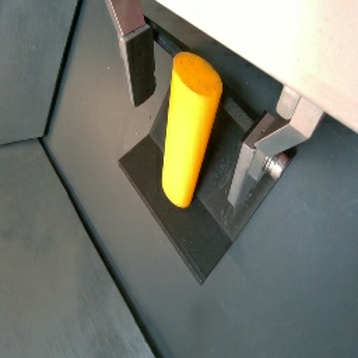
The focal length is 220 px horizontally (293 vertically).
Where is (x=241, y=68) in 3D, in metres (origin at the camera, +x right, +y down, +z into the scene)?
(0.057, -0.071, 0.186)

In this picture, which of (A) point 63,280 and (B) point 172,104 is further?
(A) point 63,280

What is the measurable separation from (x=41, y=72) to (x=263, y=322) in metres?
0.364

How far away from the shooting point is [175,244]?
0.193 metres

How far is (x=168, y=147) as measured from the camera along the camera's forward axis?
0.165 meters

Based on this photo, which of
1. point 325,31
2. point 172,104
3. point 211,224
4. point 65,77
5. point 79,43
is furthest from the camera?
point 65,77

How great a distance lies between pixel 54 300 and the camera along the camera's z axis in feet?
0.910

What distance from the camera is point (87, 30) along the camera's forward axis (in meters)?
0.283

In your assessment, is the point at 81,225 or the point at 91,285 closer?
the point at 91,285

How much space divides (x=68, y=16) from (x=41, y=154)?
0.168m

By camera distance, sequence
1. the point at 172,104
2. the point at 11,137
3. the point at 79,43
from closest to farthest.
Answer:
the point at 172,104
the point at 79,43
the point at 11,137

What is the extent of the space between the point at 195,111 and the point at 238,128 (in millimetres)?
70

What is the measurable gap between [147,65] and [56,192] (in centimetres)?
25.0

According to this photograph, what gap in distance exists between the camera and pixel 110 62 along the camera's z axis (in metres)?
0.267

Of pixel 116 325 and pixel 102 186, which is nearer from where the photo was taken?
pixel 116 325

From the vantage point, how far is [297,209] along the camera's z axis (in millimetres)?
172

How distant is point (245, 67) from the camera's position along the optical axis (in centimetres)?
18.4

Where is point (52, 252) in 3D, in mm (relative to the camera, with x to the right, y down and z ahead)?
(-169, 76, 298)

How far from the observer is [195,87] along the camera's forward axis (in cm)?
12.3

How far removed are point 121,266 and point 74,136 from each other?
0.511 feet

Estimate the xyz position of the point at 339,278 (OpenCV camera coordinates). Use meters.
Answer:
(0.122, 0.056, 0.161)

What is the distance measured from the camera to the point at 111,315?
0.270 m

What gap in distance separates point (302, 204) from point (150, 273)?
17.4cm
